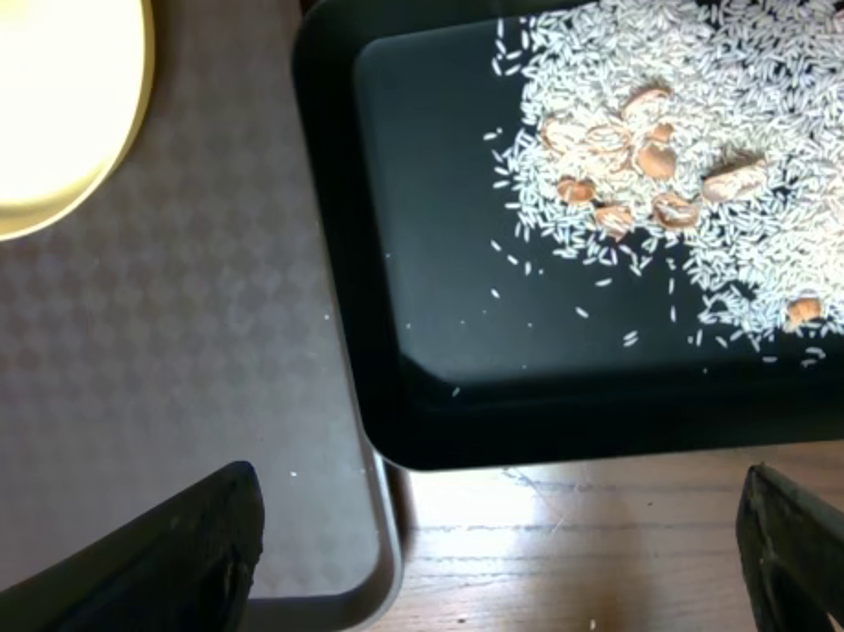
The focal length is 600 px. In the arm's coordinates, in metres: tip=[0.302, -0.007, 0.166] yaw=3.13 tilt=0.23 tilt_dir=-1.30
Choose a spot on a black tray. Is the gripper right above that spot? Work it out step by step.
Black tray: at (565, 395)
Going straight down, the gripper lands at: (520, 294)
Gap right in the picture ≈ 0.022 m
Gap up in the picture ≈ -0.049 m
Picture right, in the arm's axes = (cos(yaw), sin(yaw)) = (cos(3.13), sin(3.13)) = (-1.000, 0.012)
Picture up, in the arm's axes = (-sin(yaw), cos(yaw)) = (-0.012, -1.000)
Move = gap right × picture right + gap up × picture up = 0.022 × (-1.000, 0.012) + (-0.049) × (-0.012, -1.000) = (-0.021, 0.049) m
Target = tip + move = (0.302, -0.007) + (-0.021, 0.049) = (0.281, 0.042) m
Length of the move = √((-0.021)² + 0.049²) = 0.053 m
Lined up (within 0.02 m)? 0.053 ≥ 0.02, so no
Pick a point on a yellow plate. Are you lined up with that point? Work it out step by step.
Yellow plate: at (30, 37)
Going straight down, the gripper lands at: (520, 294)
Gap right in the picture ≈ -0.212 m
Gap up in the picture ≈ 0.110 m
Picture right, in the arm's axes = (cos(yaw), sin(yaw)) = (cos(3.13), sin(3.13)) = (-1.000, 0.012)
Picture up, in the arm's axes = (-sin(yaw), cos(yaw)) = (-0.012, -1.000)
Move = gap right × picture right + gap up × picture up = -0.212 × (-1.000, 0.012) + 0.110 × (-0.012, -1.000) = (0.211, -0.113) m
Target = tip + move = (0.302, -0.007) + (0.211, -0.113) = (0.513, -0.120) m
Length of the move = √(0.211² + (-0.113)²) = 0.239 m
Lined up (within 0.02 m)? 0.239 ≥ 0.02, so no
